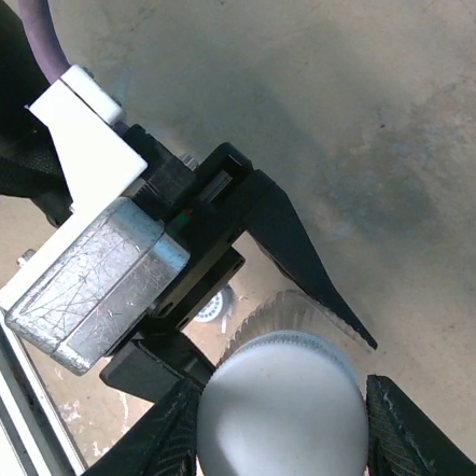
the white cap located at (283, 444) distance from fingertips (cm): 1
